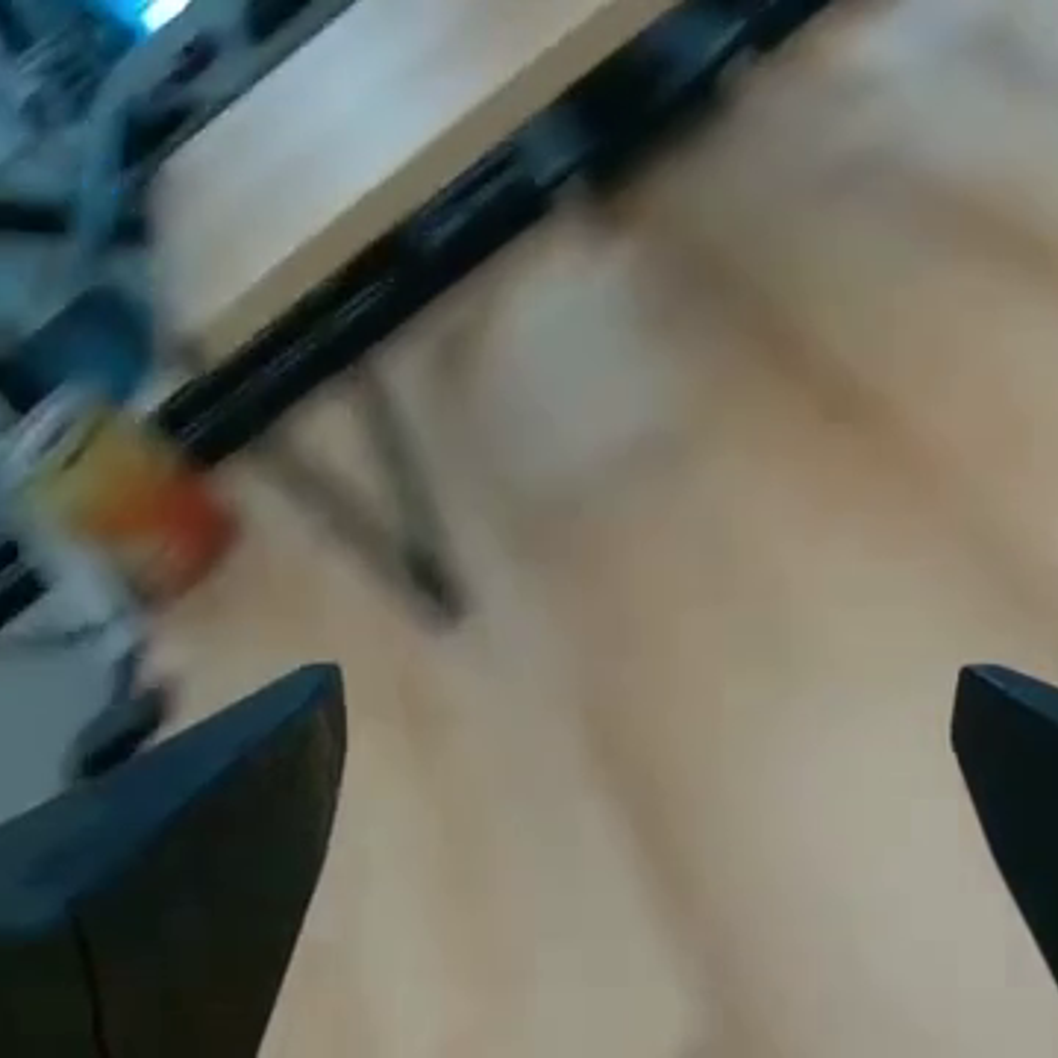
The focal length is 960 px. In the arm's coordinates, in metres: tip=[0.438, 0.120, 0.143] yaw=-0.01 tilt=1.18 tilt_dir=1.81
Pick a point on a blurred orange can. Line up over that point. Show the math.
Blurred orange can: pixel (116, 501)
Spot straight below the gripper: (989, 1034)
Error right in the picture ≈ -0.310 m
Error up in the picture ≈ 0.253 m
Picture right, in the arm's axes = (cos(yaw), sin(yaw)) = (cos(-0.01), sin(-0.01)) = (1.000, -0.010)
Picture up, in the arm's axes = (-sin(yaw), cos(yaw)) = (0.010, 1.000)
Move = error right × picture right + error up × picture up = -0.310 × (1.000, -0.010) + 0.253 × (0.010, 1.000) = (-0.307, 0.256) m
Target = tip + move = (0.438, 0.120) + (-0.307, 0.256) = (0.131, 0.376) m
Distance to move = √((-0.307)² + 0.256²) = 0.400 m
Lined up already (within 0.02 m)? 0.400 ≥ 0.02, so no
